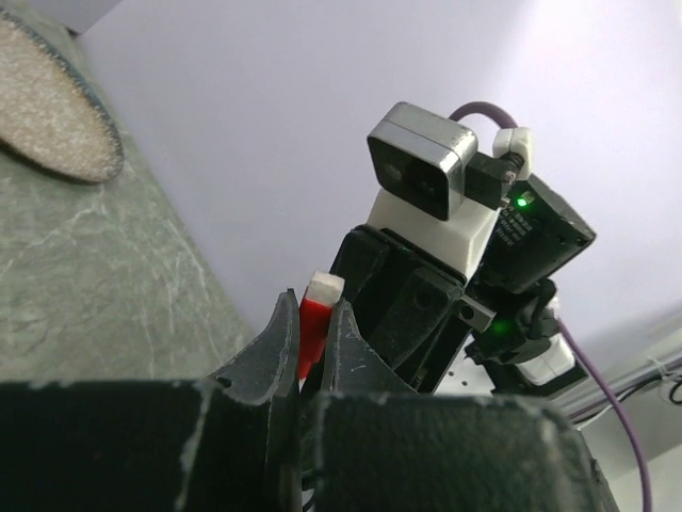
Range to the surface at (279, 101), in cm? ~72.5 cm
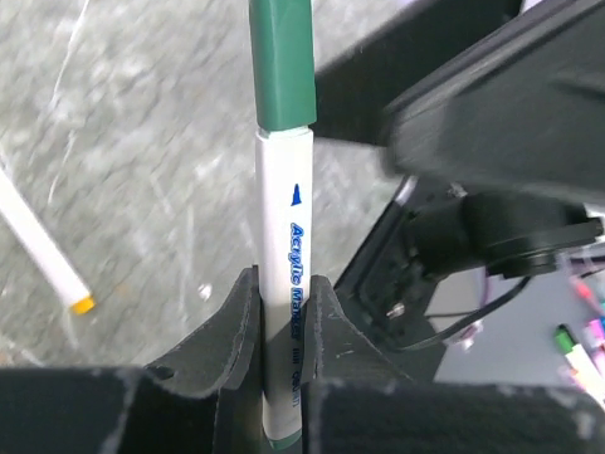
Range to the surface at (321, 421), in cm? ~4.0 cm
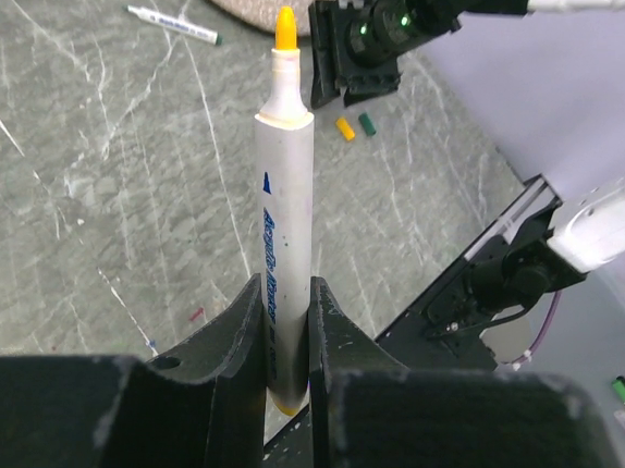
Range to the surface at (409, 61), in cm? ~67.7 cm
